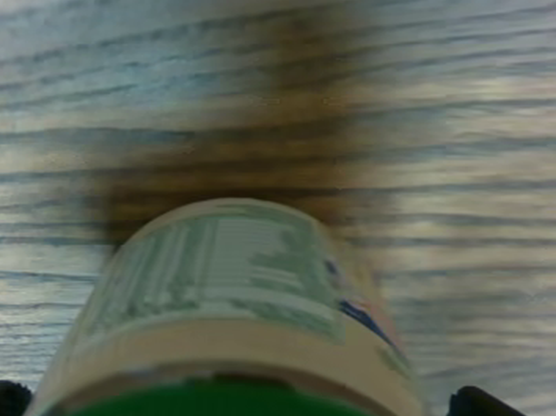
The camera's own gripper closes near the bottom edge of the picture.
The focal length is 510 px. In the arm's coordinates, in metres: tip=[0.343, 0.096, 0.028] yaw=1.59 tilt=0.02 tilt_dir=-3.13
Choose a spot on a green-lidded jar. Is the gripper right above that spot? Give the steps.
Green-lidded jar: pixel (230, 397)
Spot straight below the gripper: (240, 312)
Error right in the image ≈ 0.000 m
Error up in the image ≈ 0.029 m (measured in the arm's xy plane; from this camera angle, the point appears below the landing spot)
Image right, in the arm's axes = (cos(yaw), sin(yaw)) = (cos(1.59), sin(1.59)) = (-0.019, 1.000)
Image up, in the arm's axes = (-sin(yaw), cos(yaw)) = (-1.000, -0.019)
Move = error right * image right + error up * image up = 0.000 * (-0.019, 1.000) + 0.029 * (-1.000, -0.019) = (-0.029, -0.001) m
Target = tip + move = (0.343, 0.096) + (-0.029, -0.001) = (0.314, 0.095) m
Length of the move = sqrt((-0.029)^2 + (-0.001)^2) = 0.029 m
Lined up (within 0.02 m)? 0.029 >= 0.02, so no
